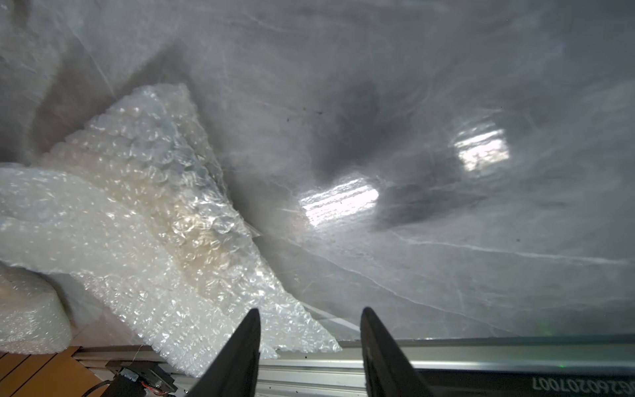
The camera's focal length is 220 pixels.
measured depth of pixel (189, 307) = 0.171 m
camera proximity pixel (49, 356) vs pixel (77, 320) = pixel (77, 320)
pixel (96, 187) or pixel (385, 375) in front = pixel (385, 375)
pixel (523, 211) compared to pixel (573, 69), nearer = pixel (573, 69)
